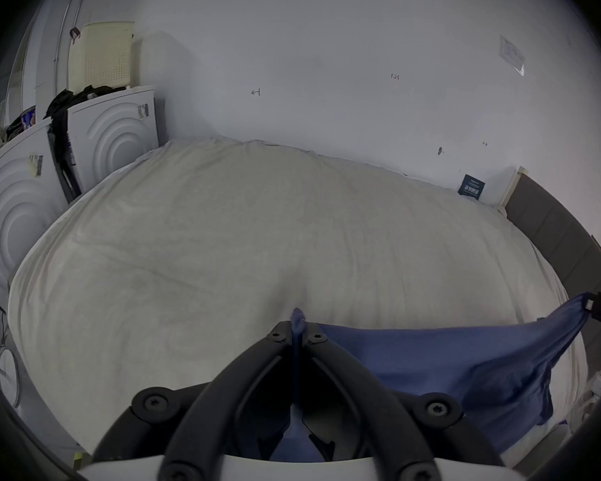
Prompt: What's the front-to-back distance from the spot at (299, 408) to the spot at (181, 369), relative to the camera, in m? Answer in JSON.
Response: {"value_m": 0.107}

Prompt: depth from camera for the spot at (410, 261)
I need it in m. Answer in JSON.
Response: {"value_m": 0.394}

Prompt: how much further is the spot at (330, 152) than the spot at (158, 313) from the cam
I need it in m. Answer in JSON.
Response: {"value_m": 0.710}

Prompt: Estimate the real-world distance between the spot at (330, 152) and the spot at (410, 261). I need it in m. Answer in JSON.
Response: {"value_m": 0.748}

Prompt: which one closer to camera, the spot at (196, 116) or the spot at (249, 88)? Answer in JSON.
Response: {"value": "spot at (249, 88)"}

